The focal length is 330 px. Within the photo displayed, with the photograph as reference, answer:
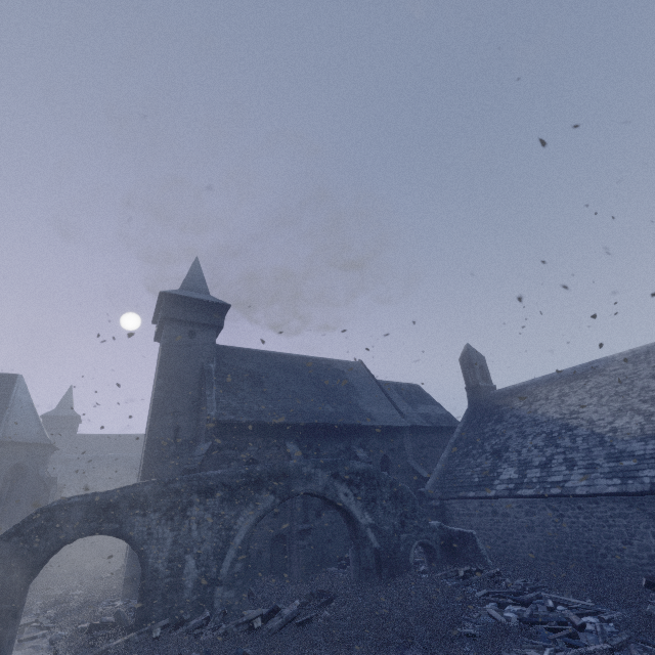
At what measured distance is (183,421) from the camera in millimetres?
18125

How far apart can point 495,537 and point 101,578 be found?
20.3 metres

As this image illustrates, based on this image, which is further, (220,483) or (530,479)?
(530,479)

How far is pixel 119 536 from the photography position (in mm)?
10156

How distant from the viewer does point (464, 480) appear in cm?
1803

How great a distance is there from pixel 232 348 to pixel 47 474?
14.7m

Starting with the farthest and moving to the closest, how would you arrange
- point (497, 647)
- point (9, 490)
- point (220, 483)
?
point (9, 490)
point (220, 483)
point (497, 647)

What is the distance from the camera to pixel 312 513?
17.1 m

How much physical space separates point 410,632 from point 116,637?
333 inches

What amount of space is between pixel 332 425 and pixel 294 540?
6069mm

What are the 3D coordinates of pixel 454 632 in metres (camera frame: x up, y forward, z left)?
(-7.64, 8.20, -3.19)

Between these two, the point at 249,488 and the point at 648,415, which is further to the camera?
the point at 648,415

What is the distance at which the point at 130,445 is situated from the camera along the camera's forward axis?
157ft

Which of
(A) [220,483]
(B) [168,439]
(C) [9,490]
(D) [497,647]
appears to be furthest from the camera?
(C) [9,490]

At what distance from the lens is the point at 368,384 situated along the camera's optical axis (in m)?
25.7

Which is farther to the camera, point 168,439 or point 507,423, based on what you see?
point 507,423

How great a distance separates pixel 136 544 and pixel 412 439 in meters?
17.5

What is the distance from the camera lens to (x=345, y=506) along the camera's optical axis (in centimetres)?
1352

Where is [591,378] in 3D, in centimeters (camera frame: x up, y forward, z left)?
(-274, 1773, -1427)

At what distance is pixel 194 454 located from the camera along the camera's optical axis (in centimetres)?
1522

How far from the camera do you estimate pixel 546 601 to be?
389 inches

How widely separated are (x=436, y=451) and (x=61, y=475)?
119ft

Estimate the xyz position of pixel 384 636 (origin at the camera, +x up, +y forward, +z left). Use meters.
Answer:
(-7.68, 8.16, -1.41)
